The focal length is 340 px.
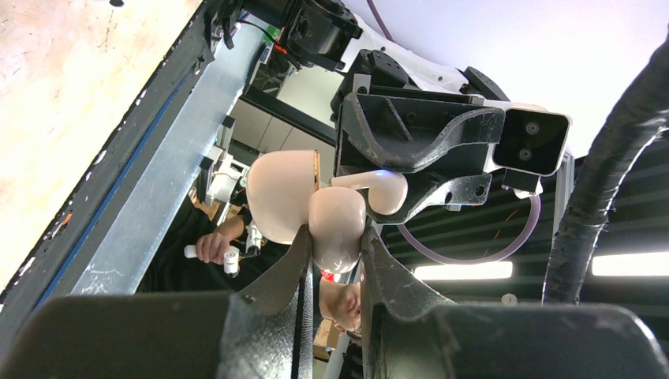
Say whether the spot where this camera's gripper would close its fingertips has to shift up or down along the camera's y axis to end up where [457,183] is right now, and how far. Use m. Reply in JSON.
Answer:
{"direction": "up", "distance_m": 0.023}

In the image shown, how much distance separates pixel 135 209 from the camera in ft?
1.43

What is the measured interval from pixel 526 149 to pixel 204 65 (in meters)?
0.39

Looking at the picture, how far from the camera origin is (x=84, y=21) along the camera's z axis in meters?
0.18

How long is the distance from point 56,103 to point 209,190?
2.947 ft

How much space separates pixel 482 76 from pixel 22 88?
20.95 inches

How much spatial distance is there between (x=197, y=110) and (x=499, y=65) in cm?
67.2

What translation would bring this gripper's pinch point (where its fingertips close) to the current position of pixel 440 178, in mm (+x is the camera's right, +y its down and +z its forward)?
(59, -26, 52)

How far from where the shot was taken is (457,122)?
0.18 m

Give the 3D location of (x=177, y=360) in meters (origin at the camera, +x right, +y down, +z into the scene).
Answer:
(-0.015, 0.016, 0.031)

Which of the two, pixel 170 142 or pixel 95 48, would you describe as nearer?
pixel 95 48

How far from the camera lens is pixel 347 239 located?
0.415ft

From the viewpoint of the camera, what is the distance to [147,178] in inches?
16.79

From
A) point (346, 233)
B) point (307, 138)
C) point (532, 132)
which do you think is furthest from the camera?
point (307, 138)

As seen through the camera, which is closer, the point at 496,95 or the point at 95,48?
the point at 95,48

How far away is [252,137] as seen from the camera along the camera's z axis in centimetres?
523.8

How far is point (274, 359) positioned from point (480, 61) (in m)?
0.89

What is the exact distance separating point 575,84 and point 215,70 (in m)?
0.78

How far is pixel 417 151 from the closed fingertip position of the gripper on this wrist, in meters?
0.05

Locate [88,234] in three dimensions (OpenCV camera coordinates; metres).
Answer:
(-0.237, 0.042, 0.317)

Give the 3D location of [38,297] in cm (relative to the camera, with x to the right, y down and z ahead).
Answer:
(-25.5, 9.1, 28.5)

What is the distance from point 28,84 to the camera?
16.5 centimetres

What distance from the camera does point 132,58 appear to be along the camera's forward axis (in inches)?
10.08

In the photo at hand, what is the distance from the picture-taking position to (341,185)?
13.4 centimetres

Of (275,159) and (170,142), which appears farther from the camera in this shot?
(170,142)

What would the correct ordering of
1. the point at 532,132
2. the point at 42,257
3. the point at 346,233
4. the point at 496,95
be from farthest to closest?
the point at 496,95
the point at 42,257
the point at 532,132
the point at 346,233

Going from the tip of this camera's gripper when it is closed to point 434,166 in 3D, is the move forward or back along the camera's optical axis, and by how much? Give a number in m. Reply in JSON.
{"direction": "forward", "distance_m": 0.063}
